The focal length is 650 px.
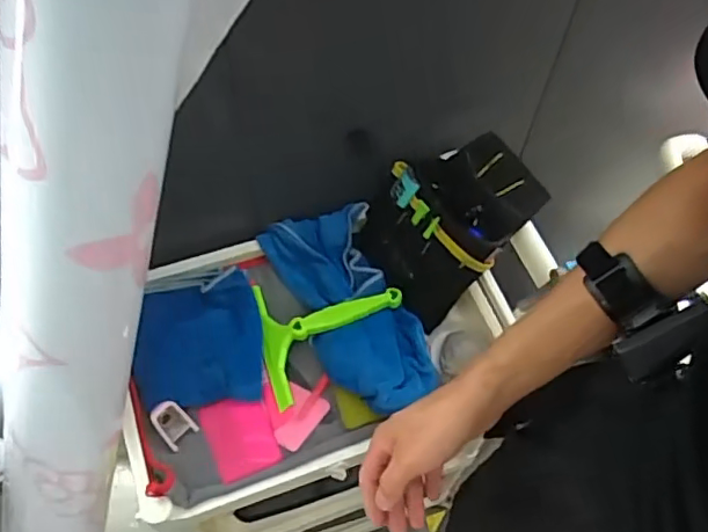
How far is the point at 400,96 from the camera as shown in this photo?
0.82 metres

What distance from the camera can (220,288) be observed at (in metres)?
0.82

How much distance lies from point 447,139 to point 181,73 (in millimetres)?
410

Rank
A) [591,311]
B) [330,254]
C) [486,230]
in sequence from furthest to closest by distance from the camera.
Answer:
[330,254], [486,230], [591,311]

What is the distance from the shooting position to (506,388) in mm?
491

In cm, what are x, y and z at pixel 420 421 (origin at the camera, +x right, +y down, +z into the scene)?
(5.1, 12.2, 49.9)

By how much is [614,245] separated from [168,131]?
0.47 meters

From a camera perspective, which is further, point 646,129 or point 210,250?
point 646,129

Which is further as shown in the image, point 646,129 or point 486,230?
point 646,129

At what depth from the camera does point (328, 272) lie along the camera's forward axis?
0.87 metres

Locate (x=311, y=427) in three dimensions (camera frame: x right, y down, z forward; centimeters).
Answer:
(-5.2, 19.7, 77.5)

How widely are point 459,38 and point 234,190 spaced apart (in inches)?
13.20

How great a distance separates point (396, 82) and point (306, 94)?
11.1 cm

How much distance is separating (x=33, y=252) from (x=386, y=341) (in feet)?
1.32

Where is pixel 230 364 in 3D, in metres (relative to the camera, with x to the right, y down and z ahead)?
(-0.151, 0.121, 0.783)

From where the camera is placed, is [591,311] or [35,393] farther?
[35,393]

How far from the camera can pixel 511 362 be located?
1.591ft

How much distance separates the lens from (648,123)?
1.08 metres

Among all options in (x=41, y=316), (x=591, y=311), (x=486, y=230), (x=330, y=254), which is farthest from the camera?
(x=330, y=254)

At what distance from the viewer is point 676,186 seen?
17.86 inches

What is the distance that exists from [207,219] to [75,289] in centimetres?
21.7

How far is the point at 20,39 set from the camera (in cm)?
42.4

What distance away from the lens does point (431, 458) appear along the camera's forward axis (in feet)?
1.63
